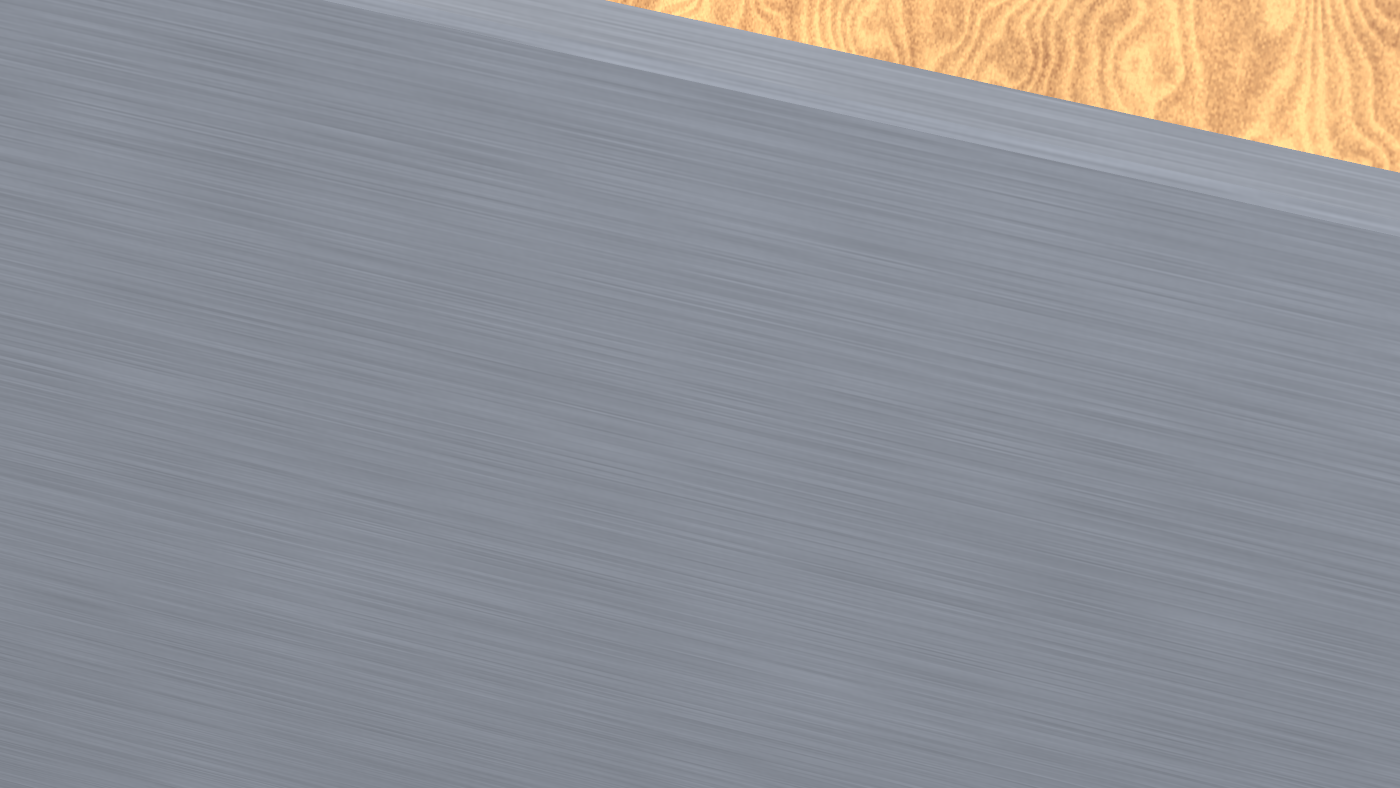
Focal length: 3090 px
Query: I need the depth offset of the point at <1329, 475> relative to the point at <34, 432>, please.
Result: -5.2 centimeters
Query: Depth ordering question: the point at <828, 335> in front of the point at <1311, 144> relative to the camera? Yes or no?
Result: Yes
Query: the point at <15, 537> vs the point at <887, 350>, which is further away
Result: The point at <15, 537>
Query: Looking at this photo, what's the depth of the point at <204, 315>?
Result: 33.3 centimeters
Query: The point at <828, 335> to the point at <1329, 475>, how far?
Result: 5.1 centimeters
